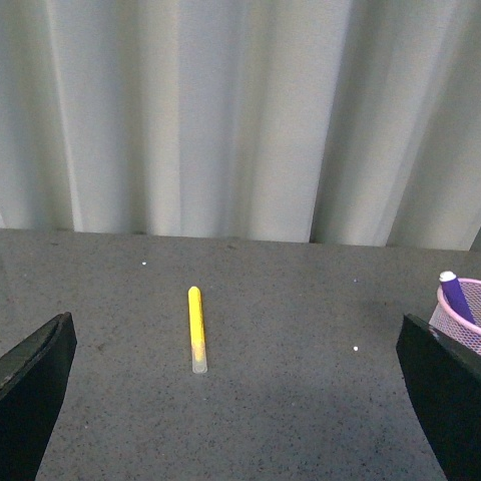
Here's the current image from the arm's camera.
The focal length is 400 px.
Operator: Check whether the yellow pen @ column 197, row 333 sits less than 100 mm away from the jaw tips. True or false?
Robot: False
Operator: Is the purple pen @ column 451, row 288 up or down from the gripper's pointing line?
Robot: Down
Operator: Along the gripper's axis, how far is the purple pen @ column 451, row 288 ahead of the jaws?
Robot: 244 mm
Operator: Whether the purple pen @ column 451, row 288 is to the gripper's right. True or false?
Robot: True
